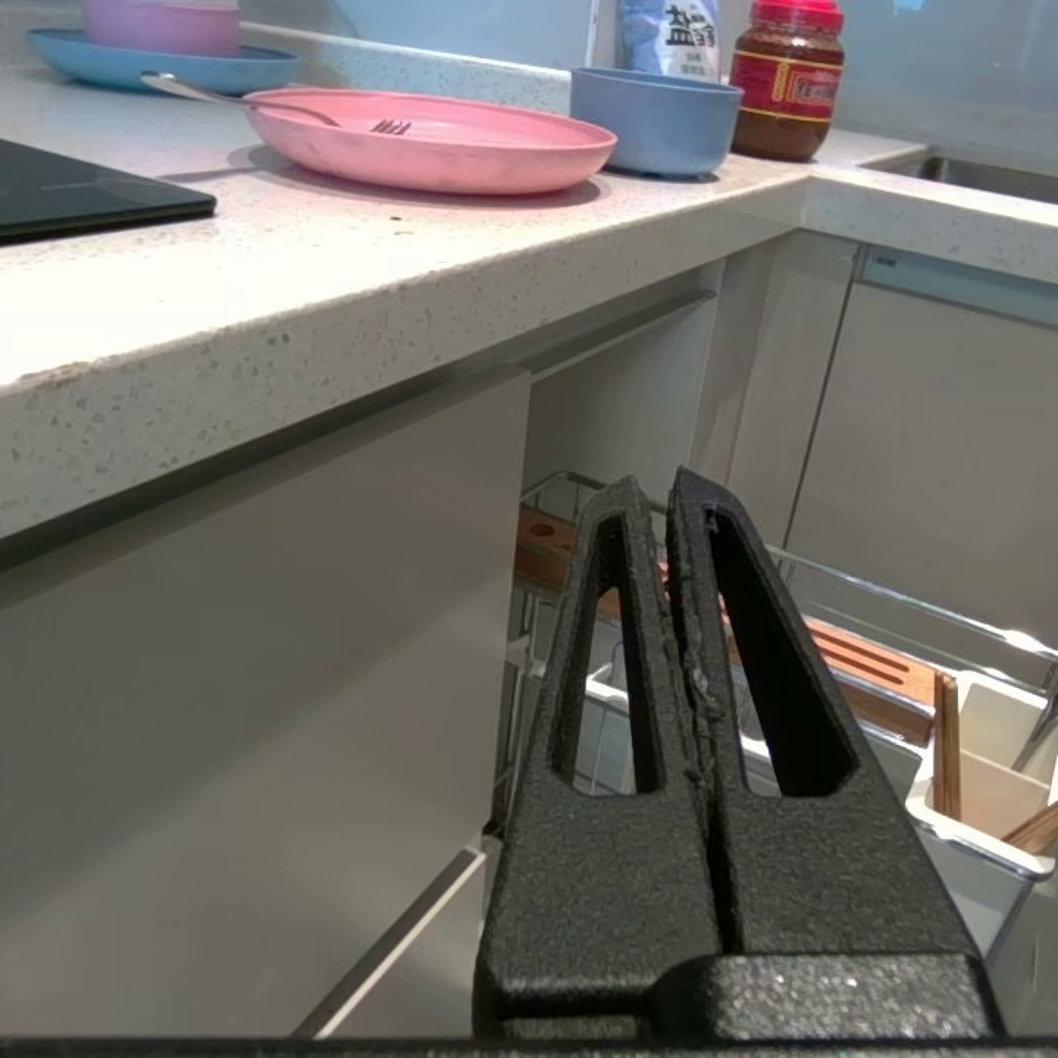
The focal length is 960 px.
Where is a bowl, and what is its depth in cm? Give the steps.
Pixel: (670, 115)
Opposite edges: (571, 113), (733, 135)
Size in the image = √((733 − 571)² + (135 − 113)²) = 163 px
Physical size ≈ 10.7 cm
Distance from the camera = focal length × physical size ÷ size in the image = 960 × 10.7 ÷ 163 = 63.0 cm
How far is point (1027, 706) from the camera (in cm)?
62.5
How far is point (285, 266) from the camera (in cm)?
33.7
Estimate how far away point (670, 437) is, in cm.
79.7
